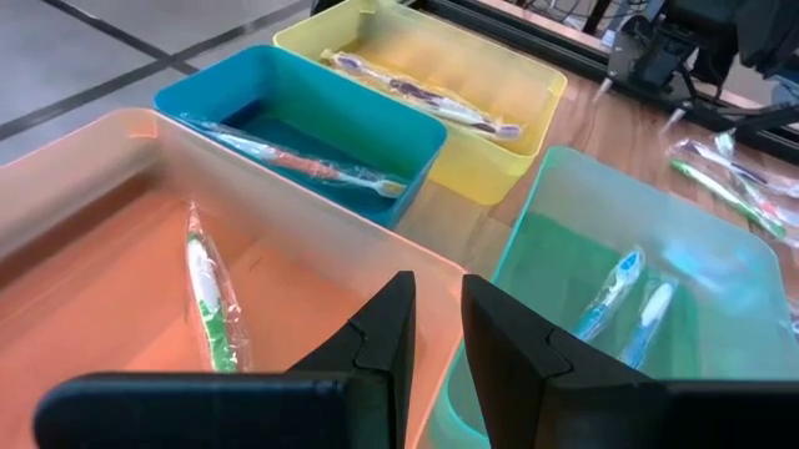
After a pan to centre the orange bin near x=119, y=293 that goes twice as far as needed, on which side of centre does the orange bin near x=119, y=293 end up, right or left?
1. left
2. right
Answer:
2
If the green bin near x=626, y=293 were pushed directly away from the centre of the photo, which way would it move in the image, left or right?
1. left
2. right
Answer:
2
